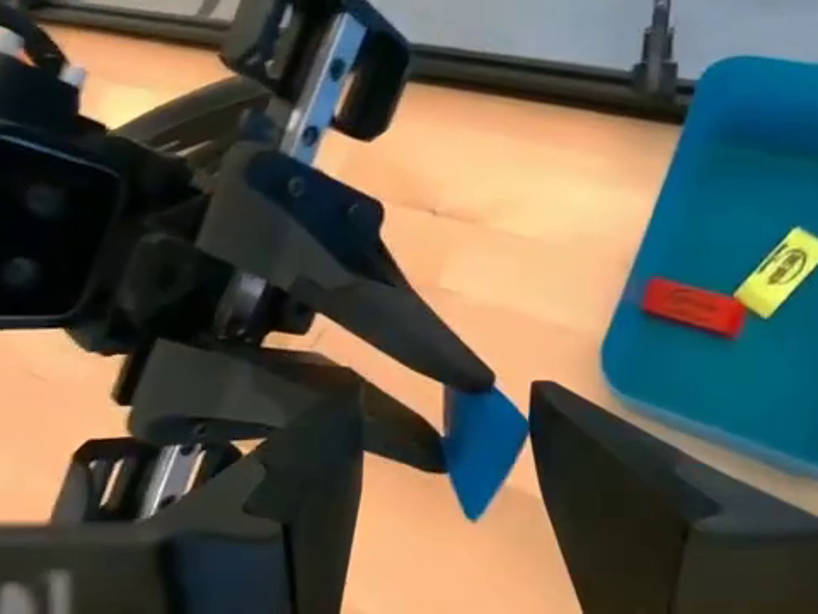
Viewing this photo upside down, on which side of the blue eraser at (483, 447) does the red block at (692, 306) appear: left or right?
left

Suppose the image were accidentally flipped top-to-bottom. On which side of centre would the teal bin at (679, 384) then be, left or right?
right

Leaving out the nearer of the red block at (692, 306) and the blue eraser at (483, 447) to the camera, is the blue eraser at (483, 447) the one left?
no

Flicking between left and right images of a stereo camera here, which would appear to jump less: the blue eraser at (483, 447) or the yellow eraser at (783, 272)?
the yellow eraser

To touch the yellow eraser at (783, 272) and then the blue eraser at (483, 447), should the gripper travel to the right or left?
left

